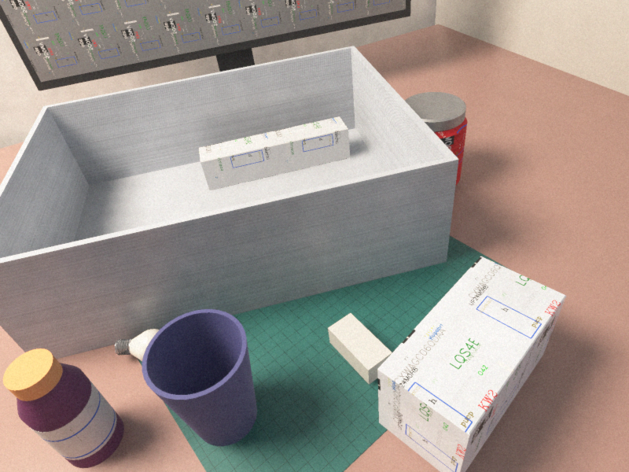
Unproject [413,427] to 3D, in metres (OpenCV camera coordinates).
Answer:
(0.066, 0.126, 0.297)

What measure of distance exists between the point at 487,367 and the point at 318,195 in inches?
6.92

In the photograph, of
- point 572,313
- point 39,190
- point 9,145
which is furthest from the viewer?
point 9,145

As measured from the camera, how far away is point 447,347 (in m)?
0.29

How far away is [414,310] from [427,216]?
3.38 inches

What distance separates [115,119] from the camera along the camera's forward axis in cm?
58.1

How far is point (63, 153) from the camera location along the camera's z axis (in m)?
0.57

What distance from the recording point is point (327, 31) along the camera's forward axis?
686mm

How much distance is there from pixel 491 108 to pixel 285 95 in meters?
0.31

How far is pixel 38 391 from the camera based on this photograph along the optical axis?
281mm

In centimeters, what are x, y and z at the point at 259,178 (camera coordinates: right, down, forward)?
(-7.2, -7.5, 59.4)

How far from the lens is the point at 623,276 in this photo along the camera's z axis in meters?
0.41

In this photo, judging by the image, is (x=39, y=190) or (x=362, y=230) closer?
(x=362, y=230)

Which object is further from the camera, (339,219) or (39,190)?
(39,190)

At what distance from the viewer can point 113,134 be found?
1.941 feet

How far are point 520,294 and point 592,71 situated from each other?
558mm

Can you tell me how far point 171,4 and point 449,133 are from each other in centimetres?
41.7

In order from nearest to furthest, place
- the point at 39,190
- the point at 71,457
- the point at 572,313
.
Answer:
the point at 71,457 < the point at 572,313 < the point at 39,190

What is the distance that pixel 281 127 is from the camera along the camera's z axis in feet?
2.10

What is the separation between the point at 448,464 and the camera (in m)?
0.29

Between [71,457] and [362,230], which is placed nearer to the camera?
[71,457]

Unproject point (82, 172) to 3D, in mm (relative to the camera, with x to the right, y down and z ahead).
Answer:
(-318, -87, 615)

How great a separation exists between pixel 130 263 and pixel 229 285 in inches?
3.40
